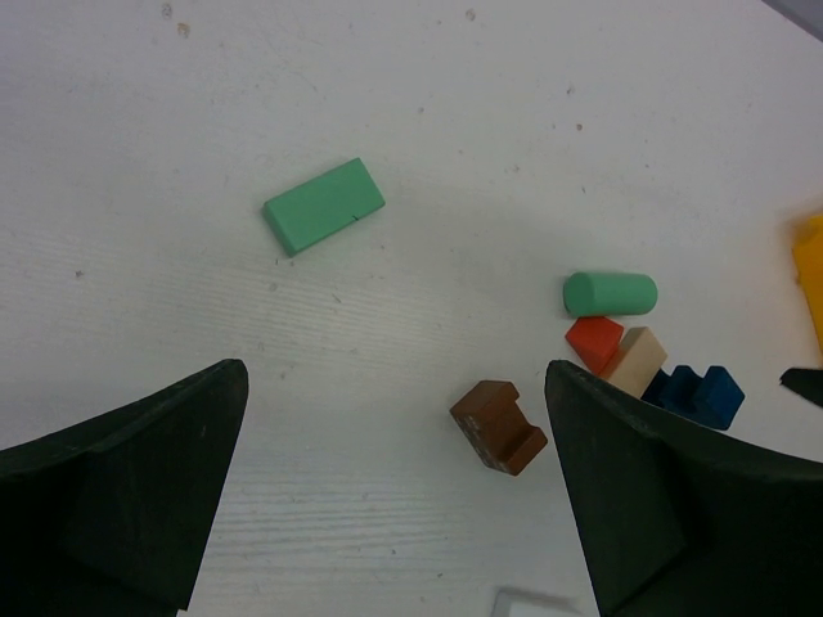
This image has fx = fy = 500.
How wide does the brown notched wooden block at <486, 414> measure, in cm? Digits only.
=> 3.5
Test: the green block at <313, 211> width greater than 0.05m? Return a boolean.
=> false
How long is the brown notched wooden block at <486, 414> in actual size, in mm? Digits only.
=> 51
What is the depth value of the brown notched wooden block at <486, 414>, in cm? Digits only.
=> 27.6
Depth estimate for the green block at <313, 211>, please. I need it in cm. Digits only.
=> 25.7
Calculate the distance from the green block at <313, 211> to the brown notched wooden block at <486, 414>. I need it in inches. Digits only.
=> 5.6
